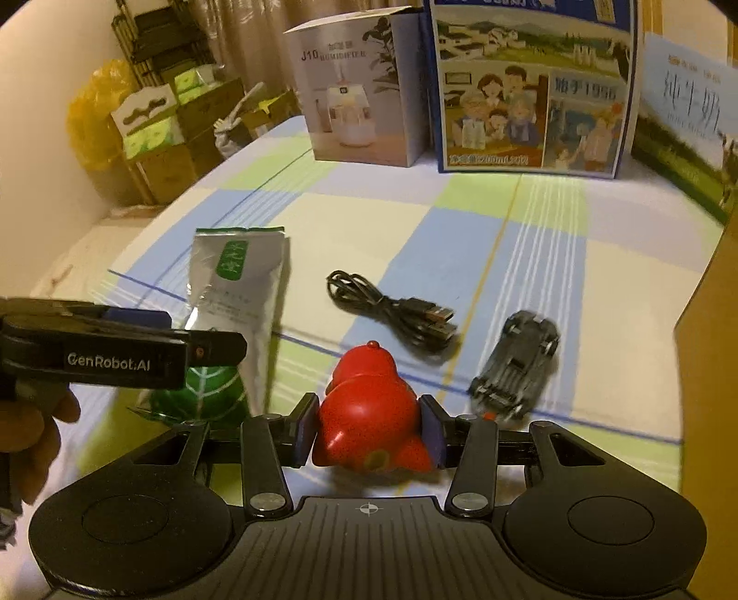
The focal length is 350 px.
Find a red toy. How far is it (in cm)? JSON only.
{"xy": [370, 411], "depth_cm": 12.0}
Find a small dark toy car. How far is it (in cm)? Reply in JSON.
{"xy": [508, 386], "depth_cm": 16.2}
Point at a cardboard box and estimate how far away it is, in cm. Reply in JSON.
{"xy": [360, 65], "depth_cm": 28.3}
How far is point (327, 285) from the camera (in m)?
0.236
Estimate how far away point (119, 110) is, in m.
0.873
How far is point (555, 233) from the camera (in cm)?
25.8
